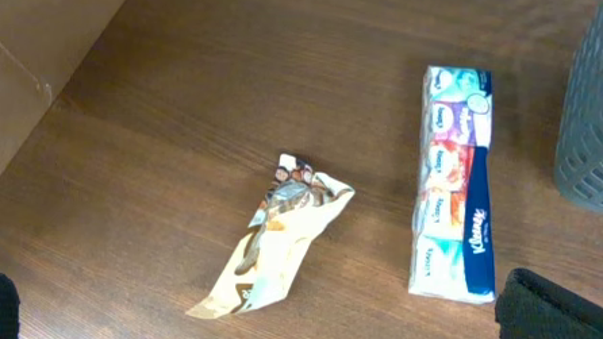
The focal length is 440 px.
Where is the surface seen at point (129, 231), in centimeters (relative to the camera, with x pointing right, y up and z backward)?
(-21.8, -7.8, -54.8)

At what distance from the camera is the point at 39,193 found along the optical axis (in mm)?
582

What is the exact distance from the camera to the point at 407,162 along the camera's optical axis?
0.550 metres

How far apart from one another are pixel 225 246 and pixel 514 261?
325 mm

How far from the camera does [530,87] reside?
0.577 m

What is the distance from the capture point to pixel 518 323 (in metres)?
0.094

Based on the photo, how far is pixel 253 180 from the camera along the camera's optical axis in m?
0.560

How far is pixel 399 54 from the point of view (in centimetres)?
61.7

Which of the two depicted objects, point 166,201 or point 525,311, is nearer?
point 525,311

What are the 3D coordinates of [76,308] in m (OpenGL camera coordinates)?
(-0.267, -0.165, -0.515)

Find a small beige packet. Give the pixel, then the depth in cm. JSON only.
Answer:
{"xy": [272, 237], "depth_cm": 47.6}

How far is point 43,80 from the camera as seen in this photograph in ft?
2.016

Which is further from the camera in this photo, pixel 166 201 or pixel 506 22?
pixel 506 22

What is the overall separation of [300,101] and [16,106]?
1.299 ft

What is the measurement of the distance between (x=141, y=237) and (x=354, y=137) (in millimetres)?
298

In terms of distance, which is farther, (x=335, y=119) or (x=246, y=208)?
(x=335, y=119)

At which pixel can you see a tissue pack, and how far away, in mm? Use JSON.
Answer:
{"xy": [454, 183], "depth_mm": 471}

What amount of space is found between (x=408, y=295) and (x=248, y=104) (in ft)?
1.045

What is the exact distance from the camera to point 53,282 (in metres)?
0.531
